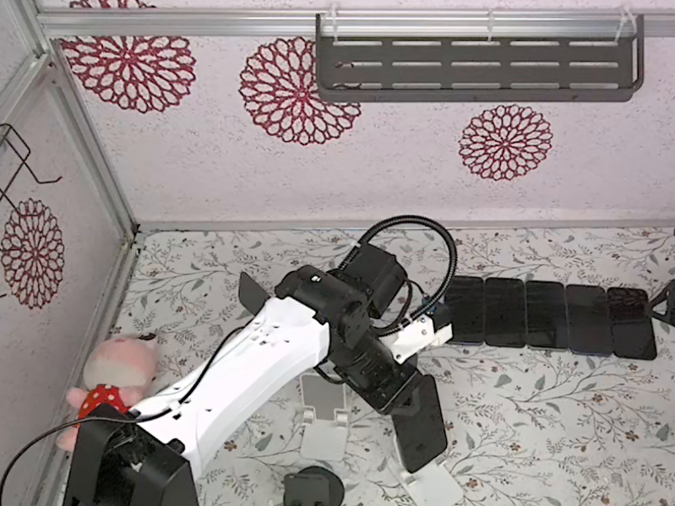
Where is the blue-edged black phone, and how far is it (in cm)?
(589, 317), 110.4 cm
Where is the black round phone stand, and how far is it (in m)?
(315, 496), 0.851 m
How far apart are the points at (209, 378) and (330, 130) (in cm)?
70.9
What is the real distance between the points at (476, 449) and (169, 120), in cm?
75.9
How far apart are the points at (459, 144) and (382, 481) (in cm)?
60.9
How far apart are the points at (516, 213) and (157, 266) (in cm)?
70.6
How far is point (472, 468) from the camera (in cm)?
92.5
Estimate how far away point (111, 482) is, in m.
0.493
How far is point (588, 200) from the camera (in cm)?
126.1
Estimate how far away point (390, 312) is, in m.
1.112
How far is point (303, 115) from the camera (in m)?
1.097
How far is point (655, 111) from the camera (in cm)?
109.7
